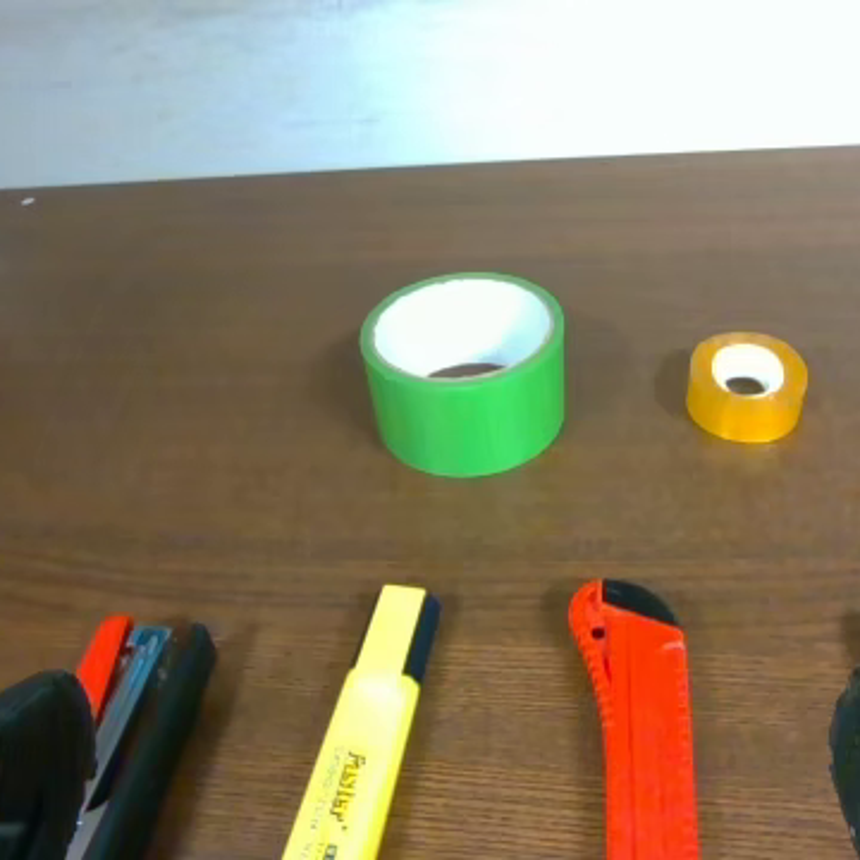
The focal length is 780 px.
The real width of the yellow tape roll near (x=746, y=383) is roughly 1.9 inches.
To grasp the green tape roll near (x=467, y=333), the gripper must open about 3.2 inches.
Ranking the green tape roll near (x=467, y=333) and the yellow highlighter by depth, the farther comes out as the green tape roll.
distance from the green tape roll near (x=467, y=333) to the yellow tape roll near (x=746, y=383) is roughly 5.3 inches
